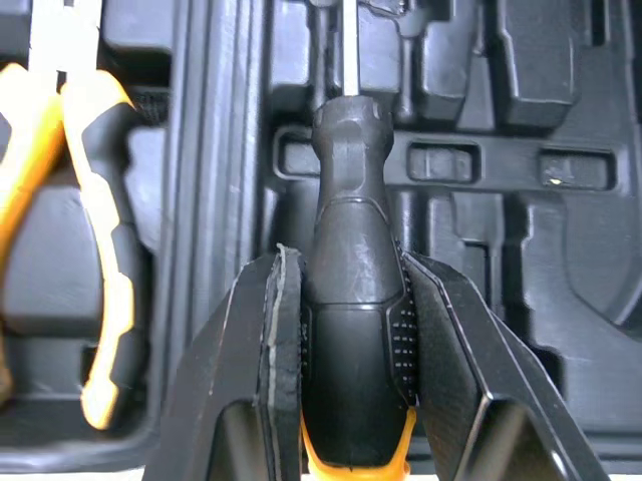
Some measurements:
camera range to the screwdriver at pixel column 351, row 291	2.9in.
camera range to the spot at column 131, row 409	4.2in.
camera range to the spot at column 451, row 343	2.5in.
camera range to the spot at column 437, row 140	4.8in.
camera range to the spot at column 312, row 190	4.7in.
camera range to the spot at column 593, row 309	4.5in.
